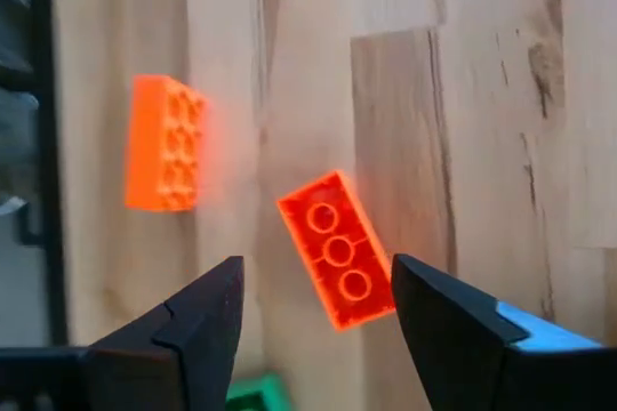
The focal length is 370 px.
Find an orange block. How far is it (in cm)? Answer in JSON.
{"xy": [162, 142], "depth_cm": 17.1}
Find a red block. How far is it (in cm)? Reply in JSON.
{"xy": [339, 250], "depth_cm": 15.9}
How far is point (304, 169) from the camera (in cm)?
18.6
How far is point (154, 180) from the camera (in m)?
0.172
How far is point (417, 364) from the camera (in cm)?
9.1
